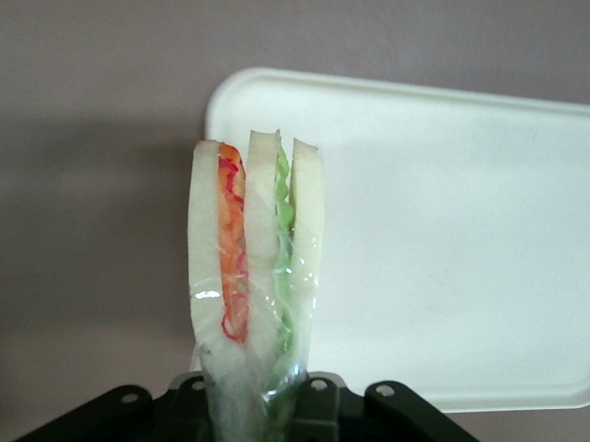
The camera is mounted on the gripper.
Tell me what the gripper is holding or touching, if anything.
The gripper is holding a sandwich in clear plastic wrap.
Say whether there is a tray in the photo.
Yes, there is.
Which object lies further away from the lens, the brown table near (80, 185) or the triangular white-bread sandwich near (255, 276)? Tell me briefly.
The brown table is the farther one.
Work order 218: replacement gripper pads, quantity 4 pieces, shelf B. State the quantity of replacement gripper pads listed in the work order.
The work order lists 4 pieces.
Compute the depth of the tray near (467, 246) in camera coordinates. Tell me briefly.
Its depth is about 30.7 cm.
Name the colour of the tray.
Off-white.
